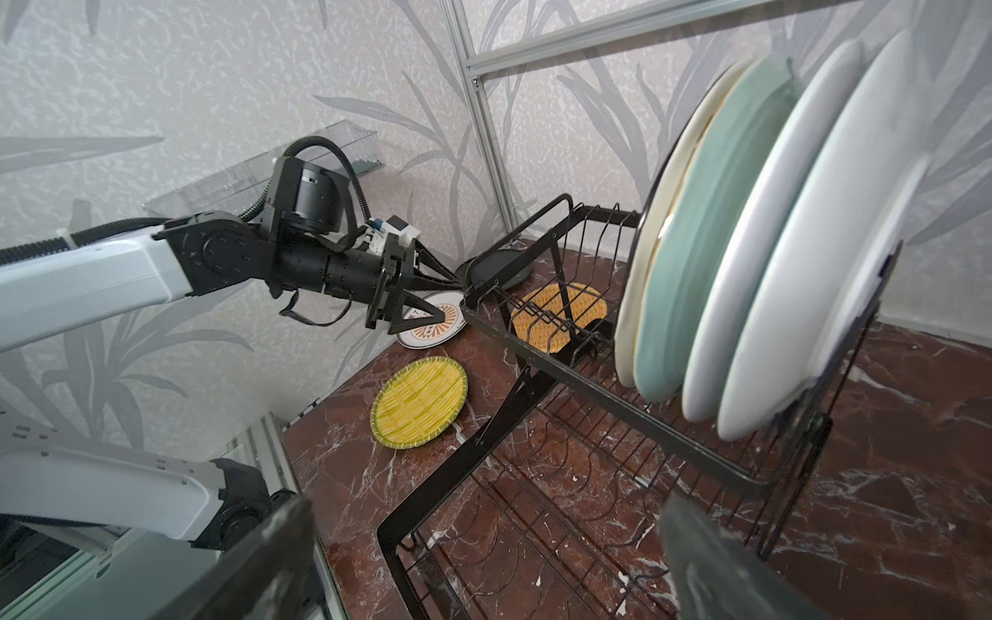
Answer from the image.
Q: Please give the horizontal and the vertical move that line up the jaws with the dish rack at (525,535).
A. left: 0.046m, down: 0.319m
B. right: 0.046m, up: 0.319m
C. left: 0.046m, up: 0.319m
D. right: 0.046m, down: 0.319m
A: D
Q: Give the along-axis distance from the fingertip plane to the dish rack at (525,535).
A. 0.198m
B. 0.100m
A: A
